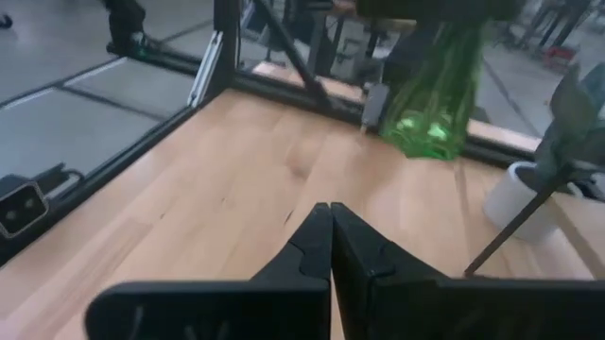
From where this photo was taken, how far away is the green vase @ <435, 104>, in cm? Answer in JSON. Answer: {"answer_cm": 19.7}
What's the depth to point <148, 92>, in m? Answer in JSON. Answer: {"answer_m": 2.114}
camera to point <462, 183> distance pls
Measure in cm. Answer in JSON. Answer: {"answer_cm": 51.8}
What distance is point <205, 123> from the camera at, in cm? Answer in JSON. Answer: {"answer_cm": 53.1}
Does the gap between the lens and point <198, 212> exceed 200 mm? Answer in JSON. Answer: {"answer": true}
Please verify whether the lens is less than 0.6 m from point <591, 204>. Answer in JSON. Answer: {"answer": true}
